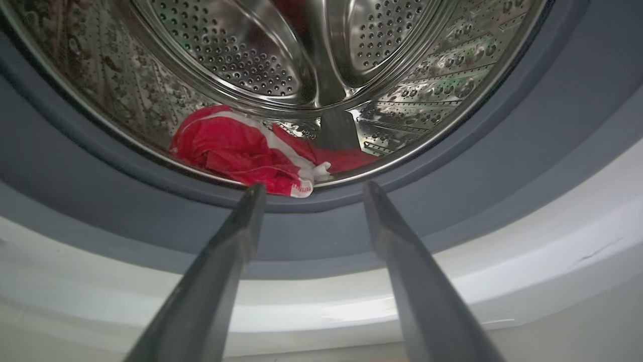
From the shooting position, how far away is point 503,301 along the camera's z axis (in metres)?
0.198

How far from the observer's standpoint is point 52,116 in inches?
5.31

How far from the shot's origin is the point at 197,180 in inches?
8.14

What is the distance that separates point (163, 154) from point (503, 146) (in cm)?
25.2

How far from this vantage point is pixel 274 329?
24.7 centimetres

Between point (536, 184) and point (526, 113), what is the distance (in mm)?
46

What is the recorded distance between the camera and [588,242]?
160mm

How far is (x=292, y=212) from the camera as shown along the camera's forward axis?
0.714 ft

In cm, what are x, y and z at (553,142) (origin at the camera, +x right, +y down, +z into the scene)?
(12.9, -1.7, 12.9)

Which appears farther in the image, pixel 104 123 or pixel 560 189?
pixel 104 123

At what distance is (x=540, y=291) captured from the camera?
0.185 m

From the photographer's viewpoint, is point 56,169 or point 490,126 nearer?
point 56,169

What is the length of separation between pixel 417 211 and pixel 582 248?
0.386ft

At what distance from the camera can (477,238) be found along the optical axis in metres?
0.166

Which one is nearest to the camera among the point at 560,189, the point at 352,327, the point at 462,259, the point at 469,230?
the point at 560,189

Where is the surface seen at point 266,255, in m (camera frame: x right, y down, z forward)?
(-0.038, 0.059, 0.181)

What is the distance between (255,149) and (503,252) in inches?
9.15

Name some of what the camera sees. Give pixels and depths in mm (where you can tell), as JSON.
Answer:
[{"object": "grey door seal", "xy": [552, 126], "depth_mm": 132}, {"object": "steel drum", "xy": [281, 59]}]
